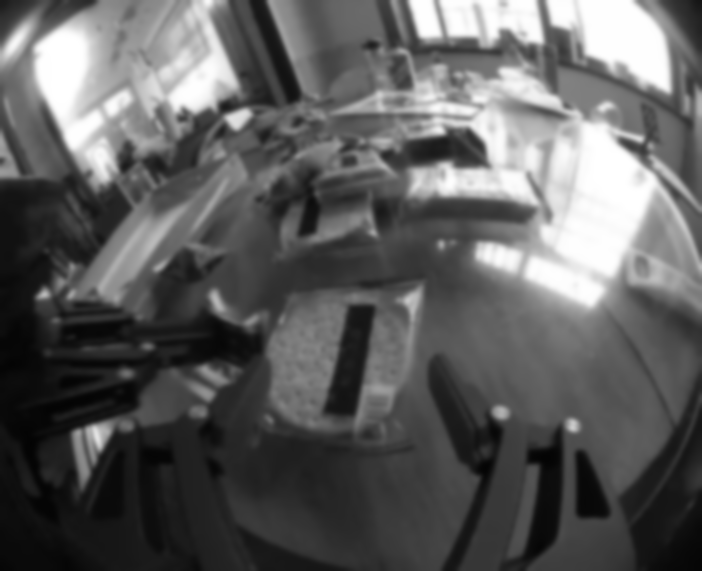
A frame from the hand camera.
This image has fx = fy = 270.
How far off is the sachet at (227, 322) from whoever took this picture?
About 0.147 m.
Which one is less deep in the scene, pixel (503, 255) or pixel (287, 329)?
Pixel (287, 329).
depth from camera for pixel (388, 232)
About 0.241 m.
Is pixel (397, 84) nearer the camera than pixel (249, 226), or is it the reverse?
Pixel (249, 226).
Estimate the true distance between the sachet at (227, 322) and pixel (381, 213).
About 0.180 m.
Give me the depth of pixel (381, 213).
About 0.259 m.
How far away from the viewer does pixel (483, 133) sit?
About 0.315 m.
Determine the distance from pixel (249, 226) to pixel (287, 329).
About 0.215 m.
